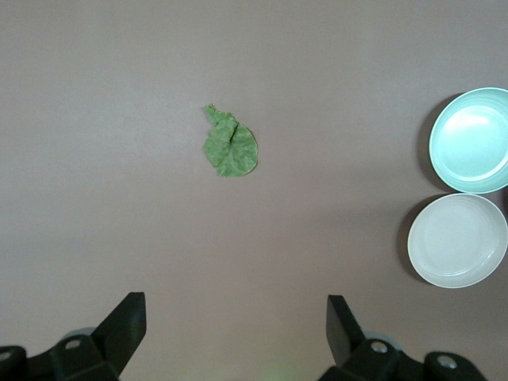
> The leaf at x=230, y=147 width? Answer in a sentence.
The leaf at x=230, y=147 measures 9.7 cm across.
